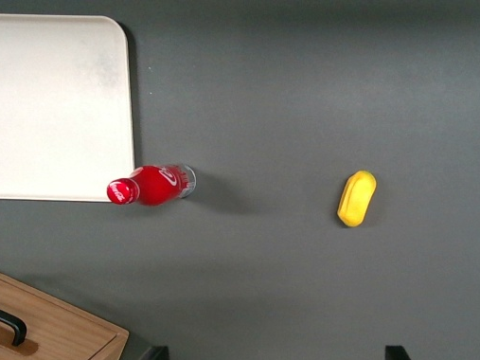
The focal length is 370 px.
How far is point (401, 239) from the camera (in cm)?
57.5
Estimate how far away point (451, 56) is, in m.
0.524
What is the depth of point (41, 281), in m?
0.596
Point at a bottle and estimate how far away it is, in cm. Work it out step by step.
Pixel: (151, 185)
Opposite edges: (150, 165), (152, 205)
Size in the image = √((152 - 150)² + (205 - 165)²) = 40 px
True size ≈ 5.1 cm
Depth = focal length × true size / size in the image = 370 × 5.1 / 40 = 47.2 cm
